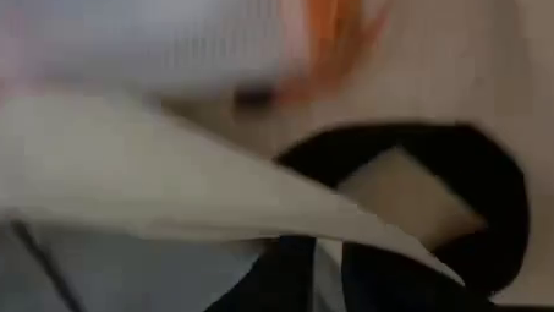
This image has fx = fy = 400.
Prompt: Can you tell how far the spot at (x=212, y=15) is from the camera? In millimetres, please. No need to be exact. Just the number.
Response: 175

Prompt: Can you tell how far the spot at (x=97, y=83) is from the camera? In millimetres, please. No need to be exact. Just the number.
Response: 175

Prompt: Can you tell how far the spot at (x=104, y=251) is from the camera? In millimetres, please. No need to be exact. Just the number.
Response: 162

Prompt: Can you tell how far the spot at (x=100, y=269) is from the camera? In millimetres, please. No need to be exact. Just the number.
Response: 162

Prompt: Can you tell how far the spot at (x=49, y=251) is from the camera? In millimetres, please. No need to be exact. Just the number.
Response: 167

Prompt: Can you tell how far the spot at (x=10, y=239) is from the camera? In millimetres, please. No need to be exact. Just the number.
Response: 170

